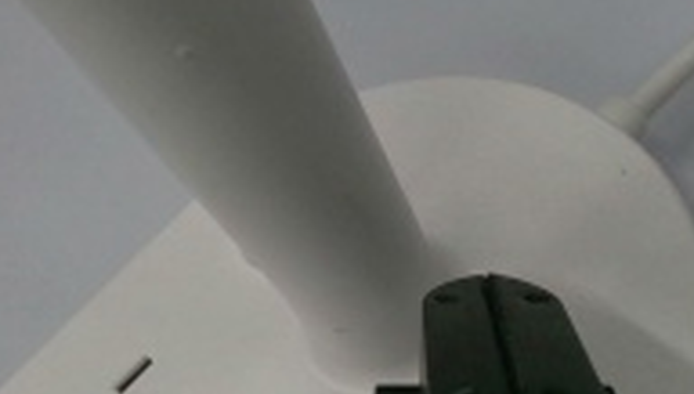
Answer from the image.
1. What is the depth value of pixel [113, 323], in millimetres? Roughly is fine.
146 millimetres.
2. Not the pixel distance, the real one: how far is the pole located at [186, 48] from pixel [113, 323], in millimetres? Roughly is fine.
89 millimetres.
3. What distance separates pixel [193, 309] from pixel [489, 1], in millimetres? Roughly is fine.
113 millimetres.
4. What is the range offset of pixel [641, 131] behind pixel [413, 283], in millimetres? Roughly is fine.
65 millimetres.
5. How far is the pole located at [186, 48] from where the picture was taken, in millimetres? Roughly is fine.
69 millimetres.
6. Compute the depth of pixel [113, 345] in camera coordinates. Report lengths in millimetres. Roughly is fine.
143 millimetres.
